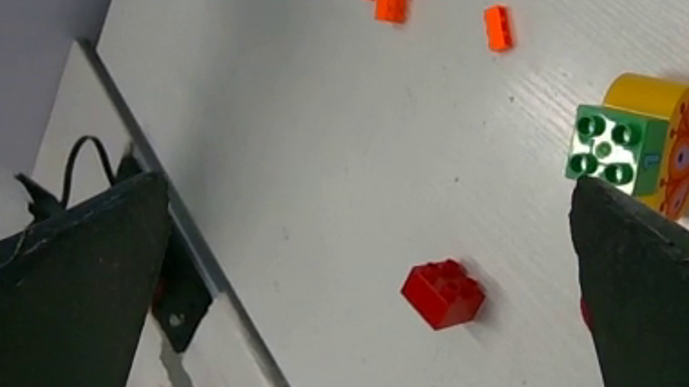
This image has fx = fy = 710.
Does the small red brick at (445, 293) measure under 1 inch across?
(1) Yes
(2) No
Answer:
(2)
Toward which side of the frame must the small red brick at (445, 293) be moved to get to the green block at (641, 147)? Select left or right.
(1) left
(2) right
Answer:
(2)
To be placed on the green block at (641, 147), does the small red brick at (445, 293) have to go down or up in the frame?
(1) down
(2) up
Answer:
(2)
